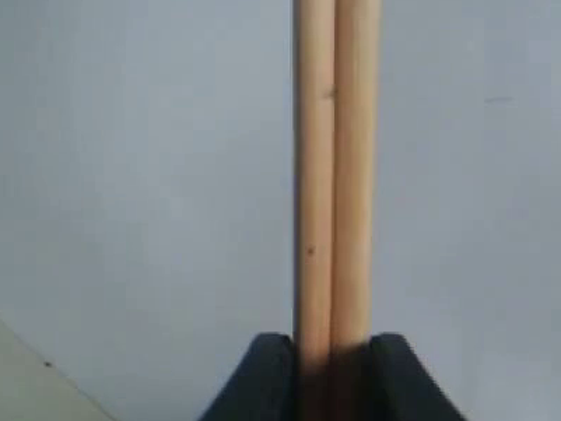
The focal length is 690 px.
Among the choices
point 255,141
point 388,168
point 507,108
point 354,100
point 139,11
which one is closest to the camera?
point 354,100

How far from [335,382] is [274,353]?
0.034 feet

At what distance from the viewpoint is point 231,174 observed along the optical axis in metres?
0.502

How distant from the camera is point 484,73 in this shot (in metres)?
0.360

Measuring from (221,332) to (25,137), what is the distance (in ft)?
0.992

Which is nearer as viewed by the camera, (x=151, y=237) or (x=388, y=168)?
(x=388, y=168)

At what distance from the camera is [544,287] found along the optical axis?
353mm

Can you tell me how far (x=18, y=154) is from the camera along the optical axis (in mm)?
696

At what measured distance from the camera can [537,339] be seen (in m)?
0.359

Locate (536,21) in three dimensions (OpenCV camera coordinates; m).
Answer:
(0.128, -0.095, 0.337)

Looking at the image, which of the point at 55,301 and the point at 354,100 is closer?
the point at 354,100

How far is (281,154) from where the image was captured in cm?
46.7

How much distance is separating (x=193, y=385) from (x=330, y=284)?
0.471 m

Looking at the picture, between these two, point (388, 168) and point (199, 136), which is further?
point (199, 136)

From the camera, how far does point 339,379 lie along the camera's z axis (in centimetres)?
10.6

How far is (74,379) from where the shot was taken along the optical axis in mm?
665

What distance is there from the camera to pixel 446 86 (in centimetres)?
37.6

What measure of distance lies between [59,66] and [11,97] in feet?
0.291

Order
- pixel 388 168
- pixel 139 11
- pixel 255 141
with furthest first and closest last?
pixel 139 11 → pixel 255 141 → pixel 388 168

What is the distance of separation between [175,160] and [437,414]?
47.0cm

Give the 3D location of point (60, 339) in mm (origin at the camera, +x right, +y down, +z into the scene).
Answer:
(-207, 122, 677)

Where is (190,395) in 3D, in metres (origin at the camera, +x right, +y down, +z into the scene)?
(-0.070, 0.145, 0.553)

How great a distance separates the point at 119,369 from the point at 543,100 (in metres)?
0.432
